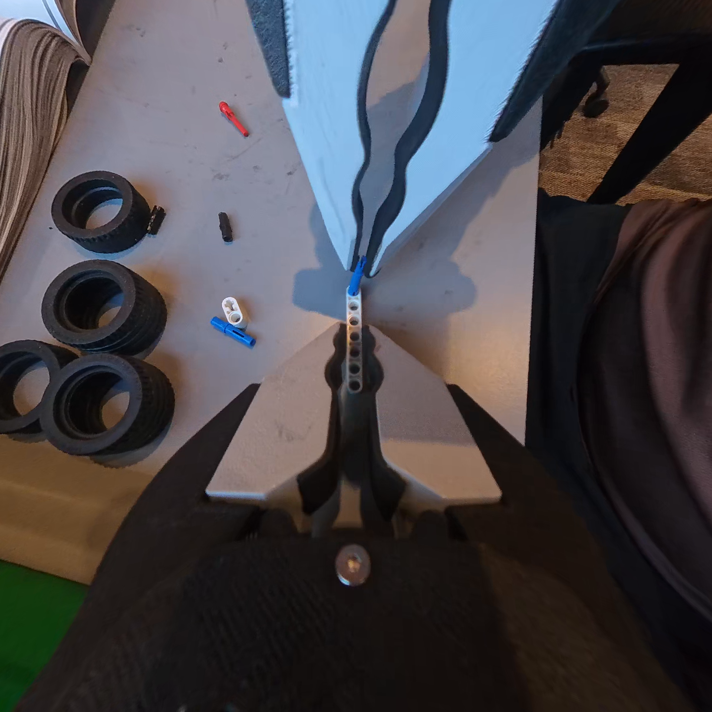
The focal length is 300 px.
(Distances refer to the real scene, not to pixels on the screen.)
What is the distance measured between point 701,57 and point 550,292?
183mm

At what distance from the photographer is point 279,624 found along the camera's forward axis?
43mm

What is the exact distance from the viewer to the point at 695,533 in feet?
0.553

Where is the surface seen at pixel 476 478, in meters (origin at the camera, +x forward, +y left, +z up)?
(0.068, -0.027, -0.028)

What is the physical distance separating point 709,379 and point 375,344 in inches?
7.31

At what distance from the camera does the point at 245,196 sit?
6.84 inches

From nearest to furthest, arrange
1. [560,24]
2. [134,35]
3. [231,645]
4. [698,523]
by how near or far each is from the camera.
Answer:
[231,645]
[560,24]
[698,523]
[134,35]

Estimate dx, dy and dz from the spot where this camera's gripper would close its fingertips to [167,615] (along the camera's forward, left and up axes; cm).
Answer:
(-10.8, 2.8, -5.3)

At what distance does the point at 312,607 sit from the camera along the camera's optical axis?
0.045m

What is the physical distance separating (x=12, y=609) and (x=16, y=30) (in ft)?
0.883

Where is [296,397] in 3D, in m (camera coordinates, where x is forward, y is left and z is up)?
(0.090, 0.018, -0.012)

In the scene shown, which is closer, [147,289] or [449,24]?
[449,24]

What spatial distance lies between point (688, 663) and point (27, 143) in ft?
1.720

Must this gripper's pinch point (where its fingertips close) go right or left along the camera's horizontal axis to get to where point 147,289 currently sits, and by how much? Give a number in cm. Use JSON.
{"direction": "left", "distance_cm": 10.0}

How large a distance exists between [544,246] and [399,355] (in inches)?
9.11

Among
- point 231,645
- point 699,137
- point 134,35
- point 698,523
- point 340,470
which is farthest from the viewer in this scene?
point 699,137

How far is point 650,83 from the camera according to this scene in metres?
1.083

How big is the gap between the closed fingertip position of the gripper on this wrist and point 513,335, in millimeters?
82

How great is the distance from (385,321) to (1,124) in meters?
0.224

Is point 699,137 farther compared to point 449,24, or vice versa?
point 699,137

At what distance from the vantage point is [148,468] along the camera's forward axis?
139mm

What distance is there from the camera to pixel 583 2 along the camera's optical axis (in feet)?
0.217

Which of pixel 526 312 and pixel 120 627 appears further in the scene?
pixel 526 312

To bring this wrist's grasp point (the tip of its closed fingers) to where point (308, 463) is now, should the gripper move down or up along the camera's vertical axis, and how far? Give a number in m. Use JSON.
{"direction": "down", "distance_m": 0.040}

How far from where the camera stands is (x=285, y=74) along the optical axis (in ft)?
0.254

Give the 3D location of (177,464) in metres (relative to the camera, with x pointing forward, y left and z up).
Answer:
(0.070, 0.042, -0.026)

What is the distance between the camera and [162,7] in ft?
0.687
